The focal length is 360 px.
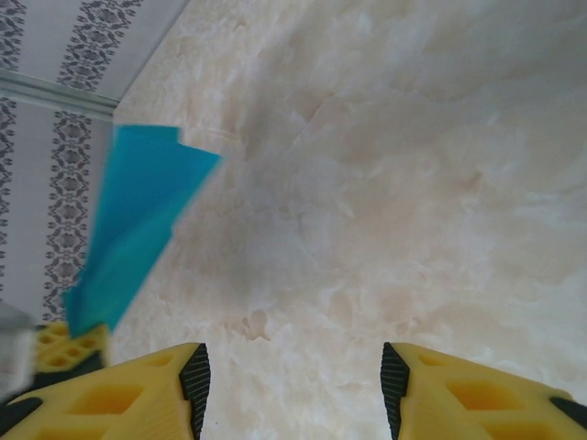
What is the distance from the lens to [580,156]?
153 mm

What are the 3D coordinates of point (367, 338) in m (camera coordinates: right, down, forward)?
(0.048, 0.074, 0.232)

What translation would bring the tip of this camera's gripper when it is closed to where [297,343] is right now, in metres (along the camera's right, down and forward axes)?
(0.002, 0.058, 0.190)

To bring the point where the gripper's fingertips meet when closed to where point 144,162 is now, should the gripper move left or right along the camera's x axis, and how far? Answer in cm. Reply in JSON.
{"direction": "left", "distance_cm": 9.3}

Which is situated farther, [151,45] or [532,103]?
[151,45]

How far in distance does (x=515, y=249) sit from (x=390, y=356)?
0.386 feet

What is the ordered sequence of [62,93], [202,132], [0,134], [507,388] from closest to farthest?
[507,388] → [202,132] → [0,134] → [62,93]

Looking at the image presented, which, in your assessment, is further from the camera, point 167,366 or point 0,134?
point 0,134

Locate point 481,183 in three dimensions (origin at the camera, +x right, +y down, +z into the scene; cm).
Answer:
(9.6, -2.1, 18.4)

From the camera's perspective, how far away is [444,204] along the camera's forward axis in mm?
198

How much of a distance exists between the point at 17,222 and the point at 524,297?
81.8 cm

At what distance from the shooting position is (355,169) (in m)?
0.25

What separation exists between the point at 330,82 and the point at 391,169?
0.09 m

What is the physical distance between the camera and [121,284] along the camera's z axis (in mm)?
250

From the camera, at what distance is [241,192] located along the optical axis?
358mm

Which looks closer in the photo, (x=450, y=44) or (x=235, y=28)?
(x=450, y=44)

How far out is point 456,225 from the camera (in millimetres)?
192

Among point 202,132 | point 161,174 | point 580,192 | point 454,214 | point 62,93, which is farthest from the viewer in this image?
point 62,93

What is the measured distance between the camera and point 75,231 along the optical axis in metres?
0.74

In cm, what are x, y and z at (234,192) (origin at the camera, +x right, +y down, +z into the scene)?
(-6.0, -3.2, 36.9)

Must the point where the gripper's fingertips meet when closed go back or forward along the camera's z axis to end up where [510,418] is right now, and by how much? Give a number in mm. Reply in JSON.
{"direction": "back", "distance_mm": 36}

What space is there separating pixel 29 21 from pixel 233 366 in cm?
62.8

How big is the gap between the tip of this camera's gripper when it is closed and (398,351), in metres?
0.03

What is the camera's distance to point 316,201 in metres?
0.28

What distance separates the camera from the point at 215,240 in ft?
1.29

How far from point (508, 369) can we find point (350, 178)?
0.473ft

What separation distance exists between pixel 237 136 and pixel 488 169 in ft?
0.84
